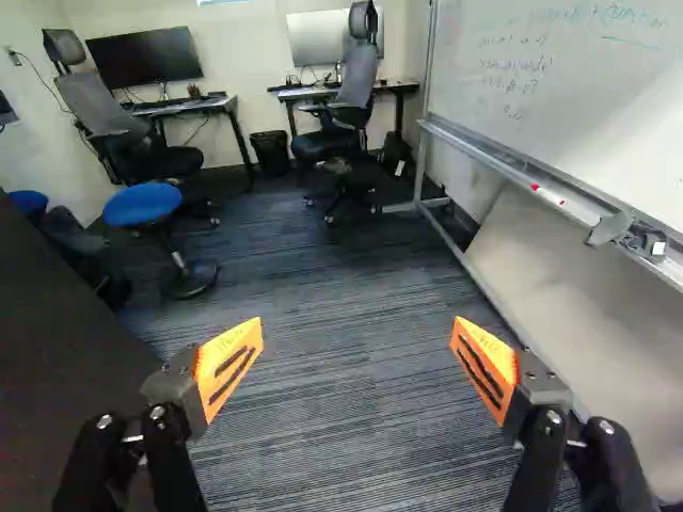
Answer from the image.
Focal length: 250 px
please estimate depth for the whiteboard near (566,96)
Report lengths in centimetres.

68.4 cm

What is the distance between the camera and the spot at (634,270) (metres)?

0.694 m

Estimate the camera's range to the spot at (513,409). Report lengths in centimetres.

11.4 cm

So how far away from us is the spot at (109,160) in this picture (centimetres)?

153.2 cm

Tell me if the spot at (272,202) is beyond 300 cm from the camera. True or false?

False

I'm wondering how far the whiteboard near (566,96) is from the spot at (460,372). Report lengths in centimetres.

98.3 cm

